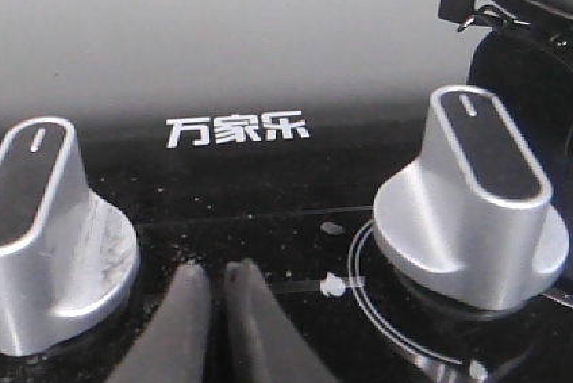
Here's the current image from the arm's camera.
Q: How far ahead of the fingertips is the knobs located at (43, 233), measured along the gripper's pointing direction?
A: 1.5 cm
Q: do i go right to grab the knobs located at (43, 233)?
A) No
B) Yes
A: A
